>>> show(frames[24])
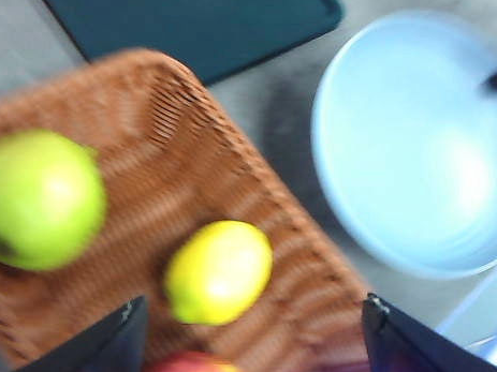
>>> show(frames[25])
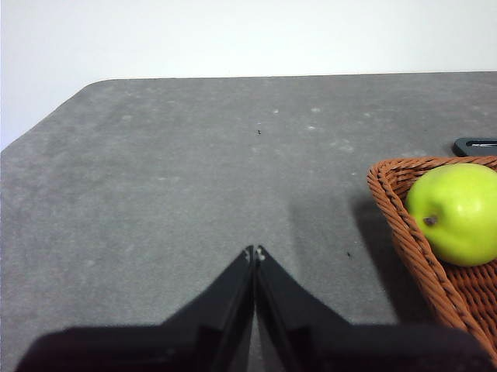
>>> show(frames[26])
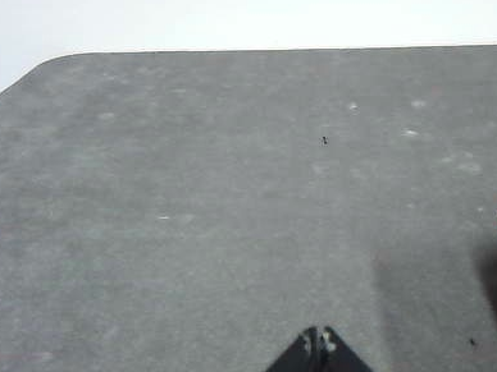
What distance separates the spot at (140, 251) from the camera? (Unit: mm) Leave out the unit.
373

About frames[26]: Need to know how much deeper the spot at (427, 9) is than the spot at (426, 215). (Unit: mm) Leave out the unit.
315

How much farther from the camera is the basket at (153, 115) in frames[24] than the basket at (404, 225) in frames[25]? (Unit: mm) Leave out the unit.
149

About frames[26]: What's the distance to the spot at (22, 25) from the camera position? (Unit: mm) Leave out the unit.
751

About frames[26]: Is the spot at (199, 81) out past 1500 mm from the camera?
no

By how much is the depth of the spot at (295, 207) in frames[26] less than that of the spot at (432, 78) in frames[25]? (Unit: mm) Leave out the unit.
291

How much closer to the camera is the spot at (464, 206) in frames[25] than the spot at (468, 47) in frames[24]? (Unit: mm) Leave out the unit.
195

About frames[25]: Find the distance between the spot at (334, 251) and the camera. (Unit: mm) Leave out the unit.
298

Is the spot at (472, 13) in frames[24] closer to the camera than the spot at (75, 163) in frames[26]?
no

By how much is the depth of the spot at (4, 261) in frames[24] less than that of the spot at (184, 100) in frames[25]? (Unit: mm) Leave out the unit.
333

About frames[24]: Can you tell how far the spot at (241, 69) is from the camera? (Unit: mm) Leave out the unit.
447

